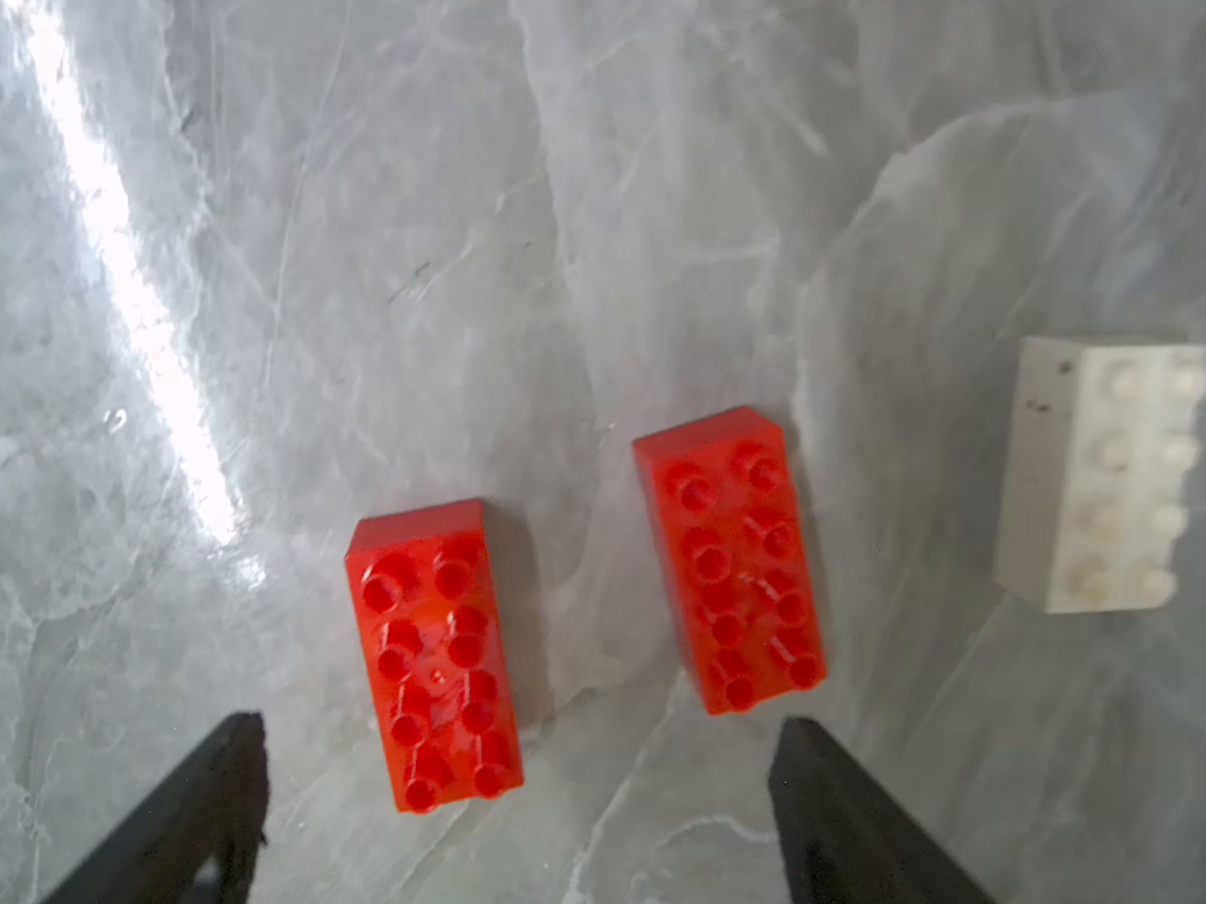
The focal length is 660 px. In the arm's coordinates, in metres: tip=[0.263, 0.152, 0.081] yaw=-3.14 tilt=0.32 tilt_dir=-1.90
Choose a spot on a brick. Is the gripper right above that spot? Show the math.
Brick: pixel (713, 466)
Going straight down, the gripper lands at: (498, 563)
Gap right in the picture ≈ 0.050 m
Gap up in the picture ≈ 0.021 m
Picture right, in the arm's axes = (cos(yaw), sin(yaw)) = (cos(-3.14), sin(-3.14)) = (-1.000, -0.002)
Picture up, in the arm's axes = (-sin(yaw), cos(yaw)) = (0.002, -1.000)
Move = gap right * picture right + gap up * picture up = 0.050 * (-1.000, -0.002) + 0.021 * (0.002, -1.000) = (-0.050, -0.021) m
Target = tip + move = (0.263, 0.152) + (-0.050, -0.021) = (0.213, 0.131) m
Distance to move = sqrt((-0.050)^2 + (-0.021)^2) = 0.054 m
Lined up (within 0.02 m)? 0.054 >= 0.02, so no
